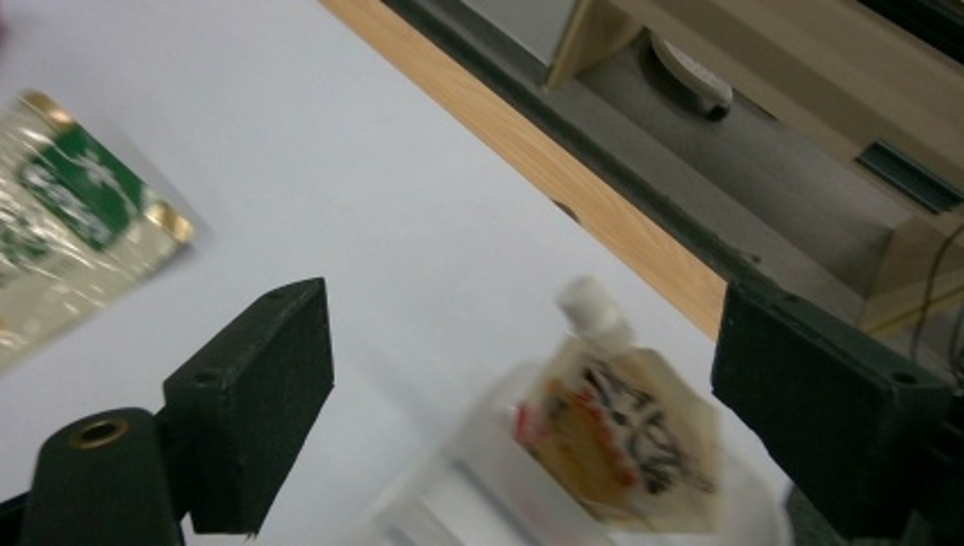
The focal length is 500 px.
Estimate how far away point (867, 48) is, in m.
1.042
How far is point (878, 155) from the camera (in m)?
1.126
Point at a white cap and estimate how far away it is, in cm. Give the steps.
Location: (594, 312)
Opposite edges: (568, 284), (622, 352)
Apparent size = √((622 − 568)² + (352 − 284)²) = 87 px
True size ≈ 3.1 cm
Depth = focal length × true size / apparent size = 500 × 3.1 / 87 = 17.8 cm
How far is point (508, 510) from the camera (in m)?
0.282
